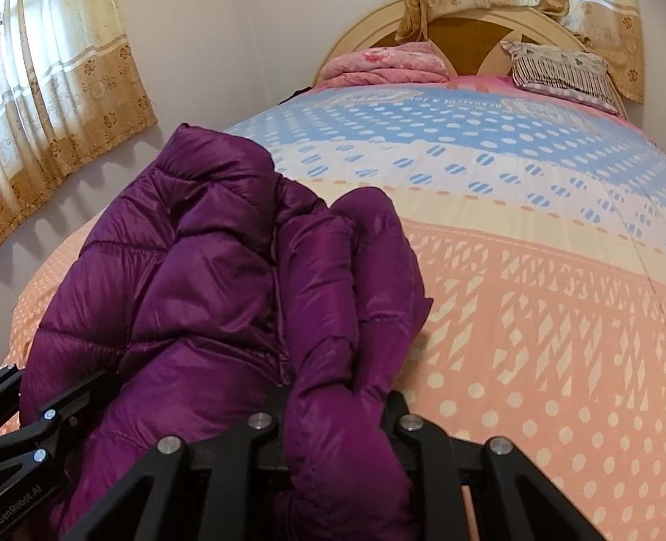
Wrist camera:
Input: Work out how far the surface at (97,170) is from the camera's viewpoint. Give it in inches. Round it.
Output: Roughly 44 inches from the viewpoint.
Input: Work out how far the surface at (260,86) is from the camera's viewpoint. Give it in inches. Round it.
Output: Roughly 75 inches from the viewpoint.
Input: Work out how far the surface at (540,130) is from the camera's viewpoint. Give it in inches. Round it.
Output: Roughly 18 inches from the viewpoint.
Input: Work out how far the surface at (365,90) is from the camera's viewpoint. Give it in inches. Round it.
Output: Roughly 37 inches from the viewpoint.
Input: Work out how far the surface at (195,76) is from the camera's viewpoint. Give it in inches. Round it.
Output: Roughly 56 inches from the viewpoint.
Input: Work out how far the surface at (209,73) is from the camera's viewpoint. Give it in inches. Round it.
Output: Roughly 59 inches from the viewpoint.
